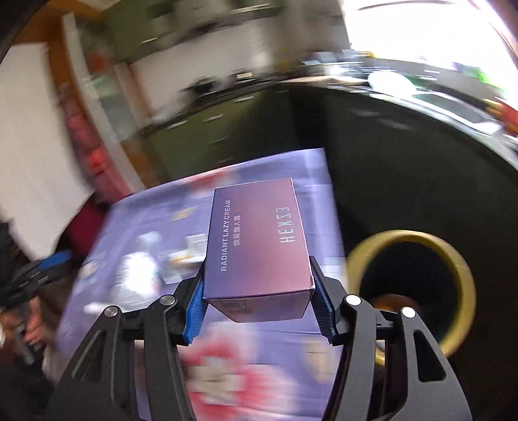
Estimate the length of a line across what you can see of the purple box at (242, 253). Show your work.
Actual size ≈ 5.3 cm
Endpoints: (205, 258), (307, 246)
Size in the image = sqrt((307 - 205)^2 + (258 - 246)^2) = 103 px
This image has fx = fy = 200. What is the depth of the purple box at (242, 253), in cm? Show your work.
Distance = focal length * actual size / size in the image = 200 * 5.3 / 103 = 10.3 cm
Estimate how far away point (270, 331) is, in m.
0.198
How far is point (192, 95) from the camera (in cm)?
170.6
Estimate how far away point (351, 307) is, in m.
0.068
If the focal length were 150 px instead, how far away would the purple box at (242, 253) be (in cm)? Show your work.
Distance = focal length * actual size / size in the image = 150 * 5.3 / 103 = 7.7 cm
